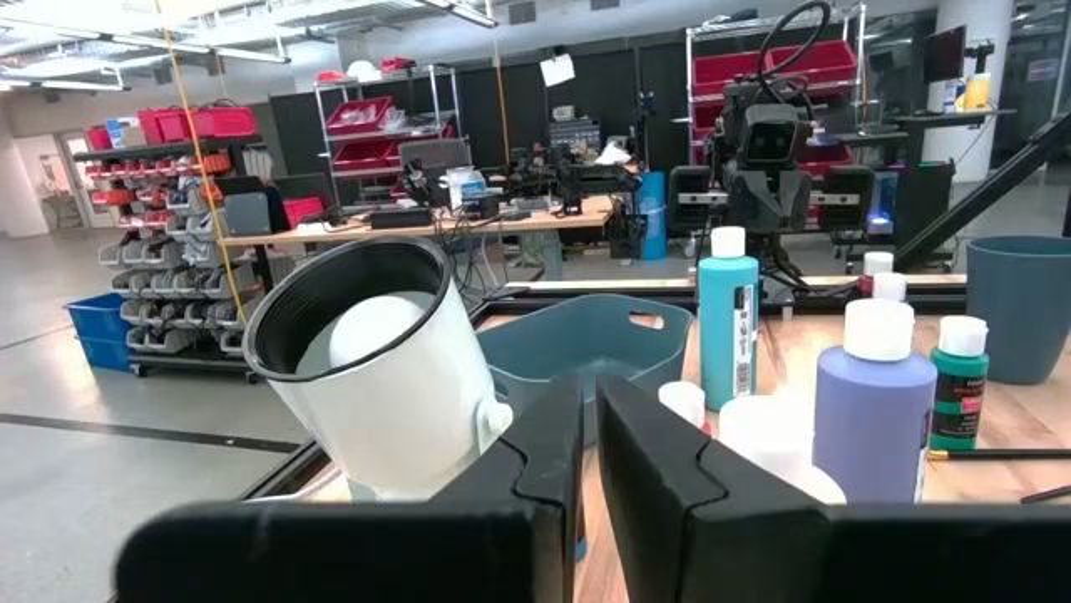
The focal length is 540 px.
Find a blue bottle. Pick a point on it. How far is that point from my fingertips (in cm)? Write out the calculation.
Where the fingertips would meet: at (590, 401), depth: about 11.0 cm
Blue bottle: at (727, 277), depth: about 45.2 cm
Forward = object depth - fingertip depth = 45.2 - 11.0 = 34.2 cm
Right of the fingertips: about 14.6 cm
Down from the fingertips: about -4.3 cm
Total distance = sqrt(forward^2 + right^2 + down^2) = sqrt(34.2^2 + 14.6^2 + (-4.3)^2) = 37.4 cm
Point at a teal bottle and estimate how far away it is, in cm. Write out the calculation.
Location: (961, 360)
Edge pixels: (959, 317), (959, 448)
Apparent size = 448 - 317 = 131 px
Real size: about 9.7 cm
Depth = focal length * real size / apparent size = 540 * 9.7 / 131 = 40.0 cm
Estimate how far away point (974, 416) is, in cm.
39.0
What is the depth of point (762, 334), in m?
0.656
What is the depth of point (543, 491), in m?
0.061
